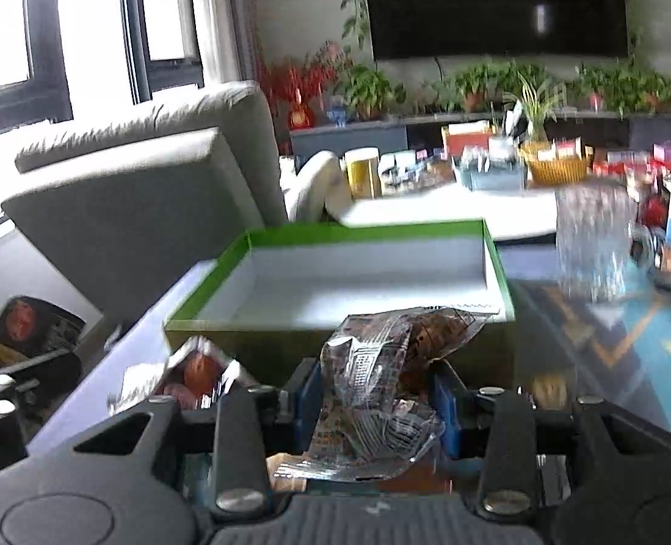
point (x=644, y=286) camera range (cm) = 39.8
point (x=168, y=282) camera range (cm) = 93.0
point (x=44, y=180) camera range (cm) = 72.8
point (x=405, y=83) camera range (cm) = 248.4
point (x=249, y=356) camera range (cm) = 33.8
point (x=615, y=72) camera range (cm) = 210.0
